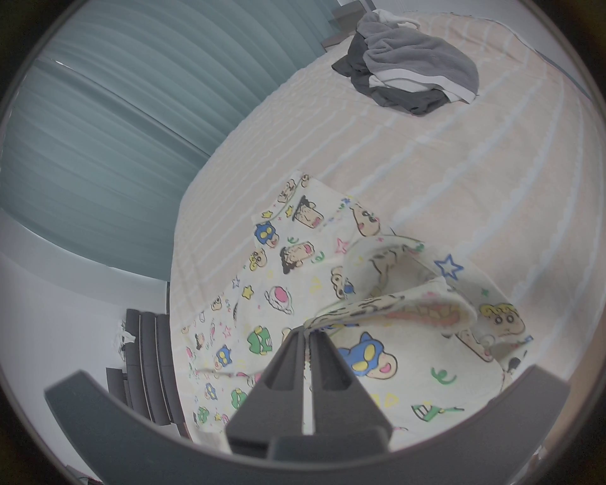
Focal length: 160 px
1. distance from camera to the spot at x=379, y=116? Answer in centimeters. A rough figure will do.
25 centimeters
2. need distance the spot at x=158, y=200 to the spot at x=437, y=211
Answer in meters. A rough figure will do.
1.76 meters
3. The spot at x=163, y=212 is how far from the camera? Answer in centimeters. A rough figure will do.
122 centimeters
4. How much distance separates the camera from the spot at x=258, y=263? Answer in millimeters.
286 millimeters
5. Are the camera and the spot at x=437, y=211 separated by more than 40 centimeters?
no
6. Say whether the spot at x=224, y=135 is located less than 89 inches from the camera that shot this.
yes
